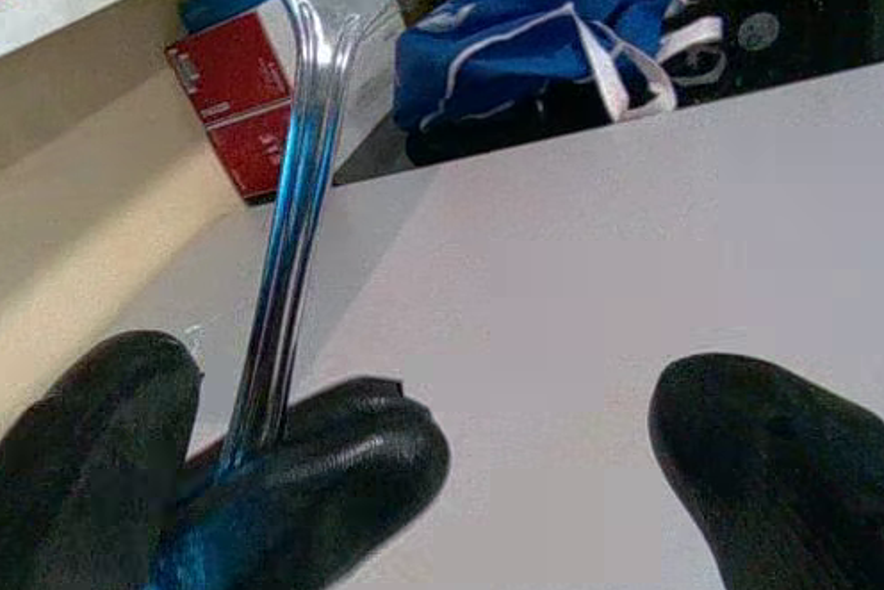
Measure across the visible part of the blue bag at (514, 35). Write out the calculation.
Real size ≈ 34.5 cm
Edges: (400, 41), (720, 26)
Size in the image = √((720 − 400)² + (41 − 26)²) = 320 px
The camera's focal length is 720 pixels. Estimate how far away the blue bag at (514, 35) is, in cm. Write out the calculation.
Distance = focal length × real size / size in the image = 720 × 34.5 / 320 = 77.6 cm
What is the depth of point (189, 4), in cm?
88.1
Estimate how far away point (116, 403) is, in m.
0.08
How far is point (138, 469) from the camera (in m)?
0.08
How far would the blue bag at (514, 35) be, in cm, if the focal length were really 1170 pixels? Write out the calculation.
Distance = focal length × real size / size in the image = 1170 × 34.5 / 320 = 126.1 cm
